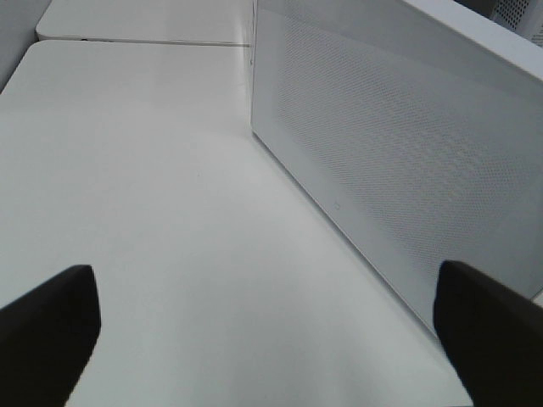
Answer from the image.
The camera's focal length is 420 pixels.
Query: i need the depth for point (339, 351)
Report lengths in cm. No need to be exact.
Result: 36 centimetres.
Query: i need the depth for point (86, 296)
Report lengths in cm. No need to be exact.
Result: 11 centimetres.
Query: i need the depth for point (66, 146)
Report lengths in cm. No need to be exact.
Result: 51 centimetres.
Query: i need the depth for point (235, 234)
Report lengths in cm. No need to be exact.
Result: 44 centimetres.
Query: i need the depth for point (271, 119)
Report lengths in cm. No need to be exact.
Result: 49 centimetres.
Query: i need the depth for point (435, 77)
Report lengths in cm. No need to be exact.
Result: 28 centimetres.
